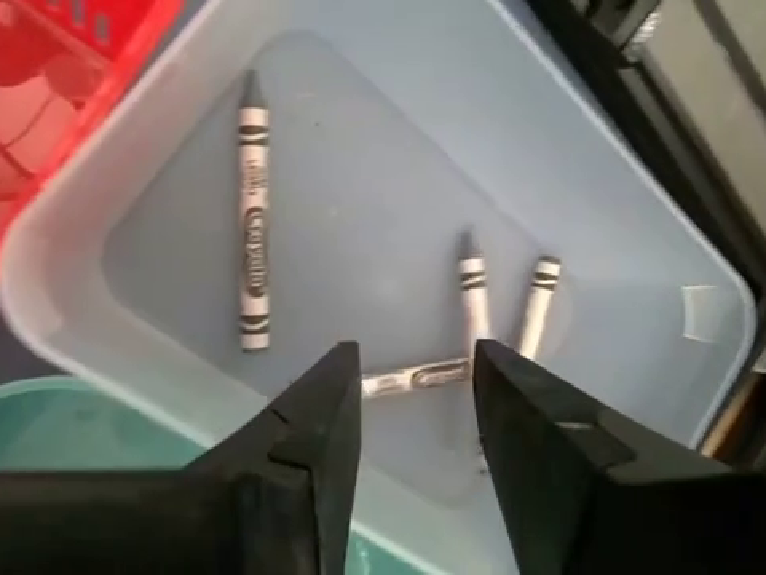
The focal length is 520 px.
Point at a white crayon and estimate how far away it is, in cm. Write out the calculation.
Pixel: (252, 114)
Opposite edges: (253, 74), (253, 350)
Size in the image = 350 - 74 = 276 px
Physical size ≈ 8.8 cm
Distance = focal length × physical size / size in the image = 520 × 8.8 / 276 = 16.6 cm
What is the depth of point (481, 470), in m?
0.207
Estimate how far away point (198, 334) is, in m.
0.167
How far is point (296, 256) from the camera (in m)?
0.177
